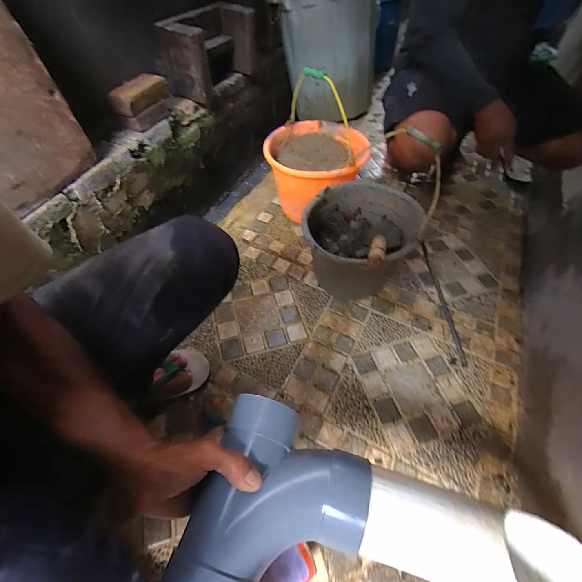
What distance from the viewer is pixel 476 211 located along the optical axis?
40.14 inches

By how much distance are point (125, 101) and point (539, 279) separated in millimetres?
1232

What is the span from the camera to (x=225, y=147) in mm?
1198

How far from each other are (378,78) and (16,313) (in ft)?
6.191

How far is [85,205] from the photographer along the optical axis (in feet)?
2.547

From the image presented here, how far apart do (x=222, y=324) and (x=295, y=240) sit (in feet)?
1.162

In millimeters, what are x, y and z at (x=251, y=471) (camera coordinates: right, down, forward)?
(-43, 195, 316)

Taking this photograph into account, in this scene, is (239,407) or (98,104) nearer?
(239,407)

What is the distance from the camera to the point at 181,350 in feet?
2.194

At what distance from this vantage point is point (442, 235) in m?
0.955

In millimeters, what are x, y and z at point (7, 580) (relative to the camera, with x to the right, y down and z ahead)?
(-157, 160, 162)

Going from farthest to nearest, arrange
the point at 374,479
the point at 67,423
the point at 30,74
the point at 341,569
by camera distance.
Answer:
the point at 30,74, the point at 341,569, the point at 374,479, the point at 67,423

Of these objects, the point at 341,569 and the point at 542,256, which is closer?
the point at 341,569

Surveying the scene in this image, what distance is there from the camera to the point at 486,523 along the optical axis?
30.5cm

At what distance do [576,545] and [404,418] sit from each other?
28.2 centimetres

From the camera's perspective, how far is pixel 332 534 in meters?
0.315

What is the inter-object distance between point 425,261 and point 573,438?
0.514m

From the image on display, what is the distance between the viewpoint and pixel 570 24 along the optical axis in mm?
1426

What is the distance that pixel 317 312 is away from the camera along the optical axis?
2.488 feet

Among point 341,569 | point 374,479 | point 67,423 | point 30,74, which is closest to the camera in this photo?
point 67,423

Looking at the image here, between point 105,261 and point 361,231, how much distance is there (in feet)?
1.829

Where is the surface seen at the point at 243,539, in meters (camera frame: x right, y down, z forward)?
(-0.048, 0.251, 0.295)

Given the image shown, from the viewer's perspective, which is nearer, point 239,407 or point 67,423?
point 67,423
